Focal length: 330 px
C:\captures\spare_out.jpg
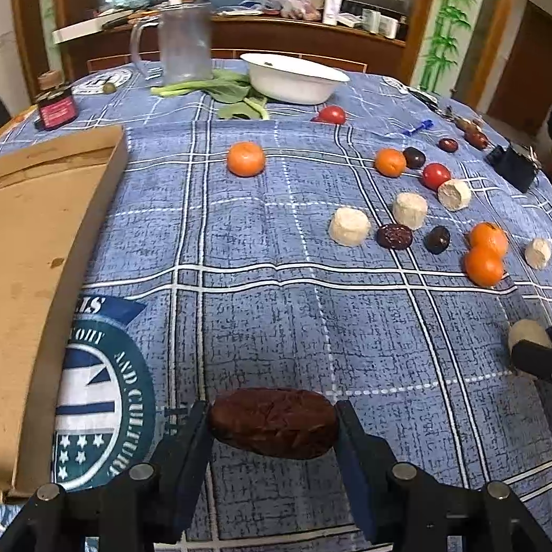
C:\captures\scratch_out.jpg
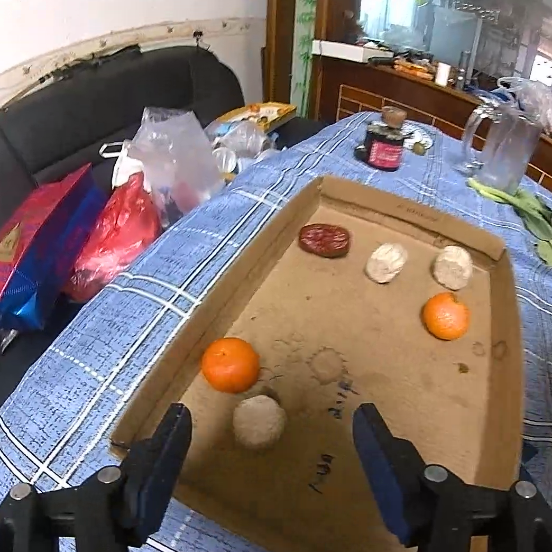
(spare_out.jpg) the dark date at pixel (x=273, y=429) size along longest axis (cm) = 4
